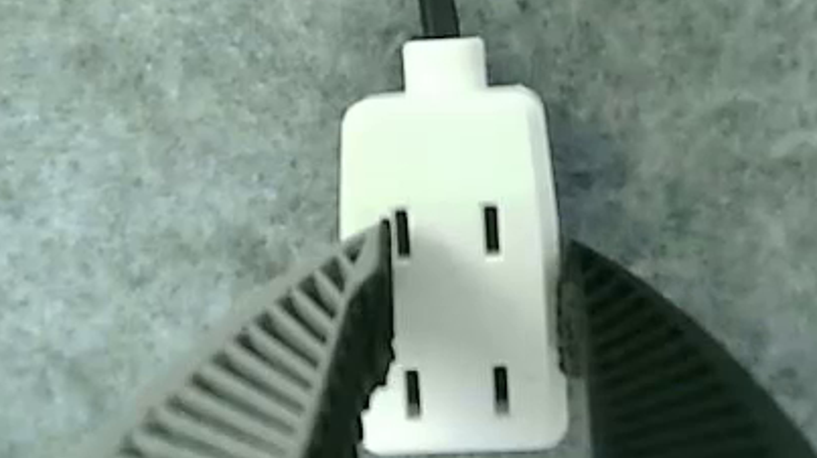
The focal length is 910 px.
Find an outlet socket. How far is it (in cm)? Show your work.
Pixel: (455, 264)
Edges: (436, 41), (465, 452)
Apparent size = √((465 − 436)² + (452 − 41)²) = 412 px
Physical size ≈ 5.5 cm
Depth = focal length × physical size ÷ apparent size = 910 × 5.5 ÷ 412 = 12.1 cm
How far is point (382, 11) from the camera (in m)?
0.14
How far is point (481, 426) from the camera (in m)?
0.12
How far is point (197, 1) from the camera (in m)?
0.14
